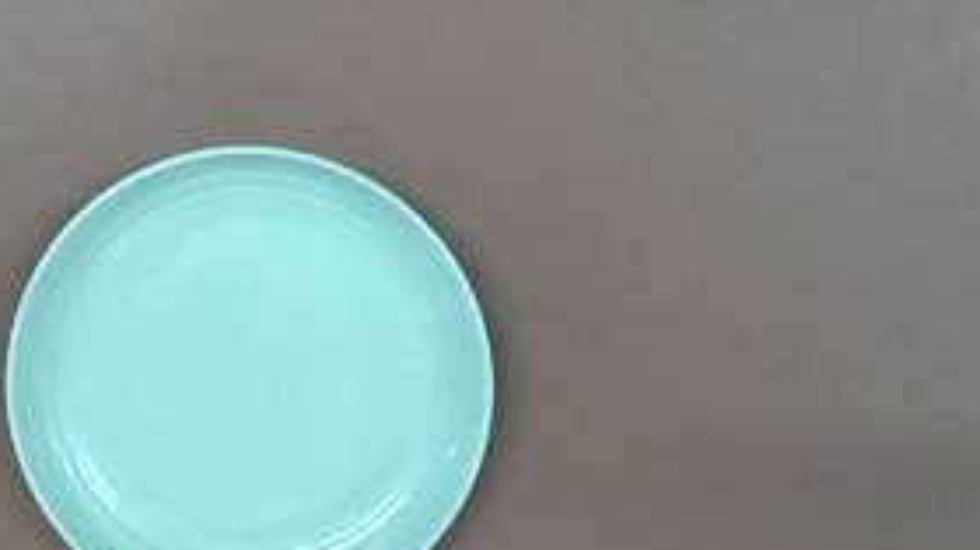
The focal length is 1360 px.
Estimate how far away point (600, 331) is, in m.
0.57
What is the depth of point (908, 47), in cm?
54.6
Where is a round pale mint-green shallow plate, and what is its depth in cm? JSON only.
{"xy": [250, 373], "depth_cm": 57.3}
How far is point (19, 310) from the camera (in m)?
0.55
